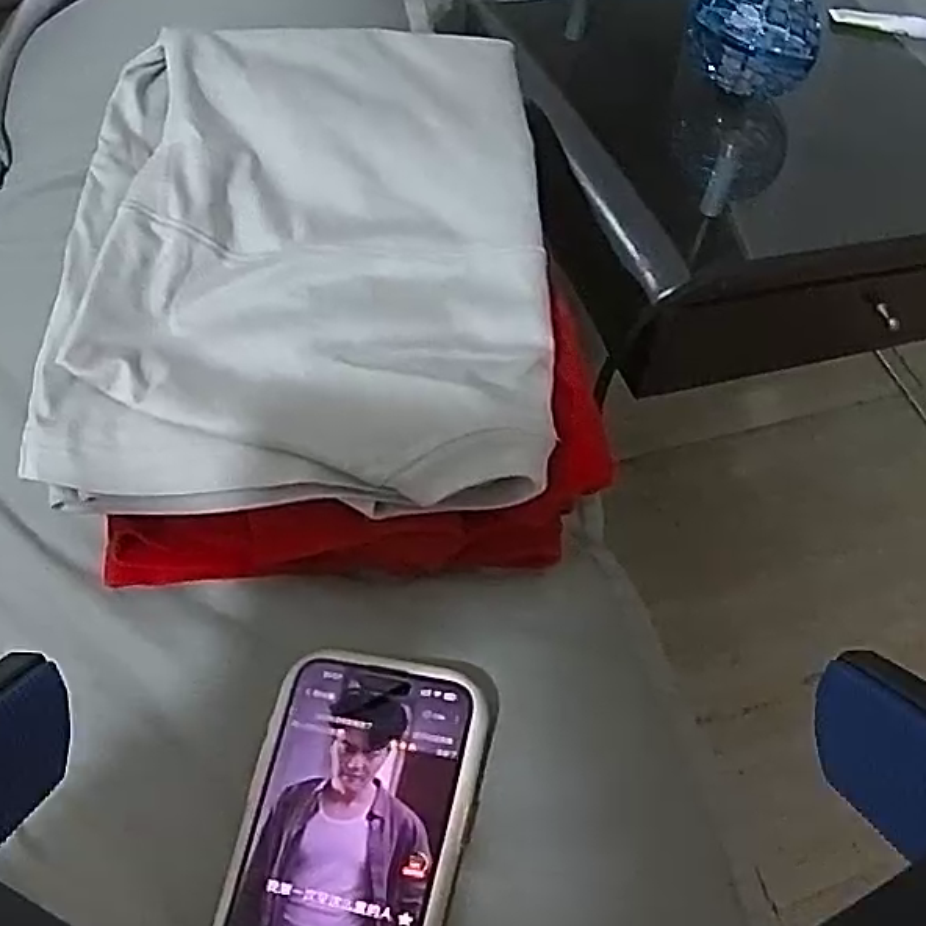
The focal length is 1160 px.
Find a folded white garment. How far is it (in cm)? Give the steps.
Position in the image: (308, 274)
Endpoints: (60, 266), (545, 250)
Span in the image = √((545 − 60)² + (266 − 250)²) = 485 px
Physical span ≈ 21.7 cm
Depth = focal length × physical span ÷ span in the image = 1160 × 21.7 ÷ 485 = 51.9 cm
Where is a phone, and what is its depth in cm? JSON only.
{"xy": [355, 829], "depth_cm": 40.4}
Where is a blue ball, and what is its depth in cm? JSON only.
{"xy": [754, 39], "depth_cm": 71.5}
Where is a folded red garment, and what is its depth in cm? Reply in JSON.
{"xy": [348, 540], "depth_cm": 47.2}
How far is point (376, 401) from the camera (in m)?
0.46
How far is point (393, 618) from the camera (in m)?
0.47
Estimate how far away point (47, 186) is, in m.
0.65
